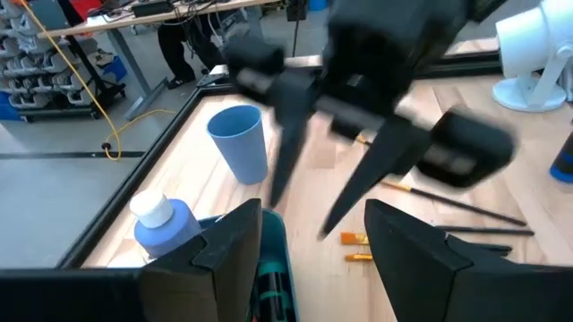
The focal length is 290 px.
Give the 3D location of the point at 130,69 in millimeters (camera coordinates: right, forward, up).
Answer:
(-1484, 2690, 883)

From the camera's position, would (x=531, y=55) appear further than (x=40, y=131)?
No

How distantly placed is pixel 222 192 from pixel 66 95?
2.94 m

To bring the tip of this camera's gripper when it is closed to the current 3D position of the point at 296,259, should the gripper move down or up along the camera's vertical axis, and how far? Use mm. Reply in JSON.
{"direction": "down", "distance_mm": 99}

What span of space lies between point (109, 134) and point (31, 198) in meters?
0.72

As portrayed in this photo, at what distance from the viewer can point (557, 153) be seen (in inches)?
15.97

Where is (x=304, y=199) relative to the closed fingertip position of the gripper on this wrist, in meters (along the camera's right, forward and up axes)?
(0.013, 0.314, -0.034)

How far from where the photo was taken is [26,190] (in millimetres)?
2063

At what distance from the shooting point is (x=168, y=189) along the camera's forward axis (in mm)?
493

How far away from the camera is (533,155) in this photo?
0.41 m

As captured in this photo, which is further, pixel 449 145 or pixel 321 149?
pixel 321 149

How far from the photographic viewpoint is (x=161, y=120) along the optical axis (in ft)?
8.15

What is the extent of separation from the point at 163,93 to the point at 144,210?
9.872 feet

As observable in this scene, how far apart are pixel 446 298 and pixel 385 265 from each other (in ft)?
0.09

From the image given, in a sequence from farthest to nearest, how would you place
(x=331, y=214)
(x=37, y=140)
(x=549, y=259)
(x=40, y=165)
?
(x=37, y=140), (x=40, y=165), (x=549, y=259), (x=331, y=214)

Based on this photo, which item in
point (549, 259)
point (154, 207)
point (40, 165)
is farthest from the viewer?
point (40, 165)

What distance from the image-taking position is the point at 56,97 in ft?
8.82

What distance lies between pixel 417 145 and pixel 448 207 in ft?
0.80

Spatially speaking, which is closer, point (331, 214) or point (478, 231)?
point (331, 214)

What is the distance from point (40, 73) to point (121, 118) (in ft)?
2.38

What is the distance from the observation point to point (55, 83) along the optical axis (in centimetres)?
251.3

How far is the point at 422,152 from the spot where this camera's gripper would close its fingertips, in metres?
0.10

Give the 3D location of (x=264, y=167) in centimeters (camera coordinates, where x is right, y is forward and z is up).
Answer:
(-3.8, 46.0, -0.7)

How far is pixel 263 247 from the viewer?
0.34 meters

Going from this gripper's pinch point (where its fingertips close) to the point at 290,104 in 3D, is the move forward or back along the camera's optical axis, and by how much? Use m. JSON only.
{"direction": "forward", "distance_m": 0.075}

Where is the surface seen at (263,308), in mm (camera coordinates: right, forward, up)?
(-24, 277, -139)

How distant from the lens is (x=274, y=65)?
19.9 cm
